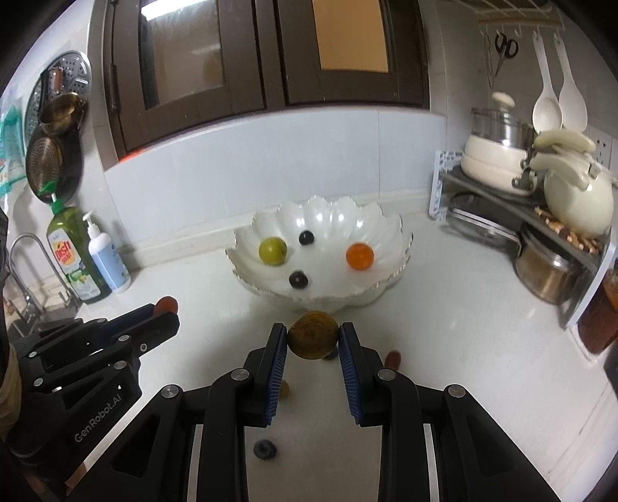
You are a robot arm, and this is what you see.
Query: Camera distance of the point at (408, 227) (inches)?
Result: 19.3 in
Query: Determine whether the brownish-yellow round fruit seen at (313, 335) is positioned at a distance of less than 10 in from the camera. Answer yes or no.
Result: Yes
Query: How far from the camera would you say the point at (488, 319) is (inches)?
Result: 10.7 in
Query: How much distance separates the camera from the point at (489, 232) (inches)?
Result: 13.8 in
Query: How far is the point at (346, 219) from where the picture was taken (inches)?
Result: 17.8 in
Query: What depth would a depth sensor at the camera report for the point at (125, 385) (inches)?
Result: 2.7 in
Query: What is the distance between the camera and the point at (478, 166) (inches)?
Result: 12.9 in
